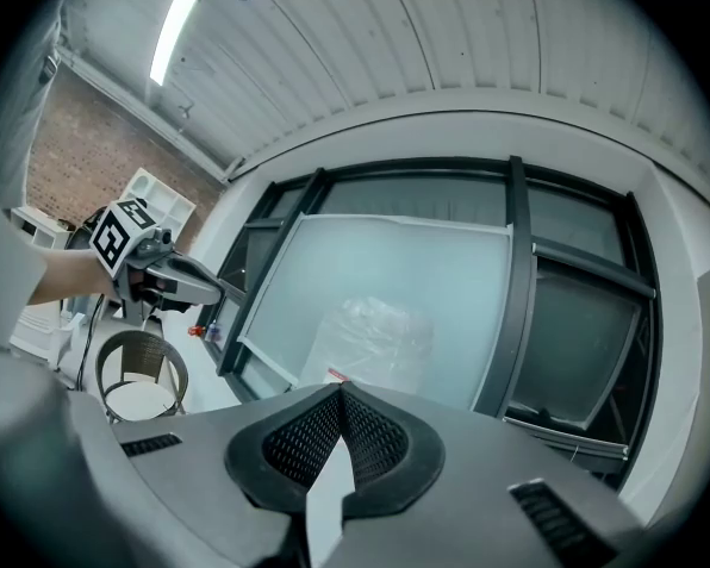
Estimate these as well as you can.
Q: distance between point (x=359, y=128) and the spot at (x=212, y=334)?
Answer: I get 240.7 cm.
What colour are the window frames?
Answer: Dark grey or black
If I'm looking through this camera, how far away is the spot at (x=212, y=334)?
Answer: Approximately 160.1 cm.
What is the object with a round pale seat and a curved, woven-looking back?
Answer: A chair
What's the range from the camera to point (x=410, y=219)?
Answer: I'd say 106.1 cm.
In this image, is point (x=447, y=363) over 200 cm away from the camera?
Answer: nope
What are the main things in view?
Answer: Grippers, windows, a clear plastic bag, a chair, white shelves, a ceiling light, a brick wall
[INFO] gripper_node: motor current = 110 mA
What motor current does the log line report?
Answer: 110 mA
